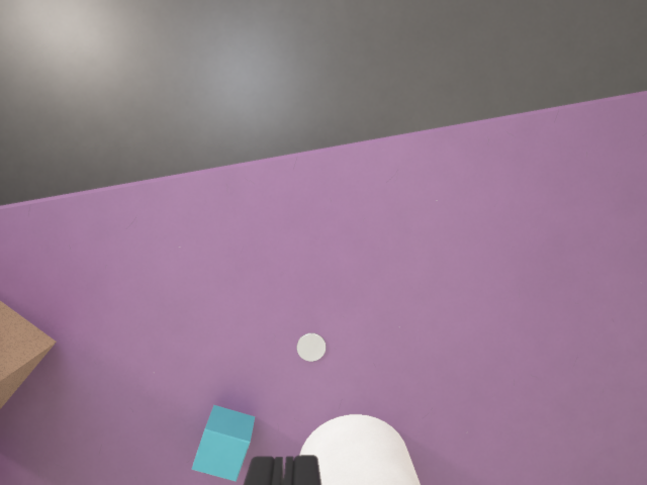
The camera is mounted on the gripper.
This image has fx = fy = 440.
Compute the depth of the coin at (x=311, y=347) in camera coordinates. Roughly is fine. About 27 cm.
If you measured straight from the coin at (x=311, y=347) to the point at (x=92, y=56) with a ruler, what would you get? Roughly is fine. About 101 cm.
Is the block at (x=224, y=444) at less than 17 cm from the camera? No.
